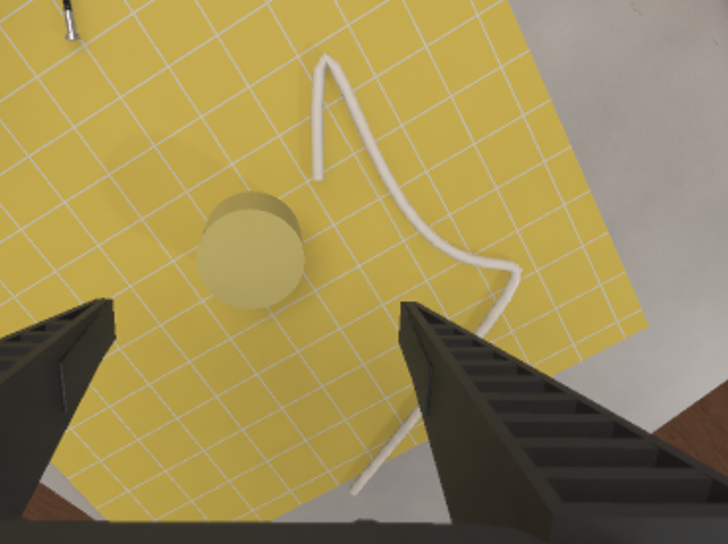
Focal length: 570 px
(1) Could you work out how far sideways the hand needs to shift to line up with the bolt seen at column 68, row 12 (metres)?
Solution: left by 0.063 metres
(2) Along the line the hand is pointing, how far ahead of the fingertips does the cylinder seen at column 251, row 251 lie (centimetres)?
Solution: 4.7 centimetres
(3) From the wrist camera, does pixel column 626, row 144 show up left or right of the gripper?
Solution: right
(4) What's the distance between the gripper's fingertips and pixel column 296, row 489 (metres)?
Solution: 0.141 metres
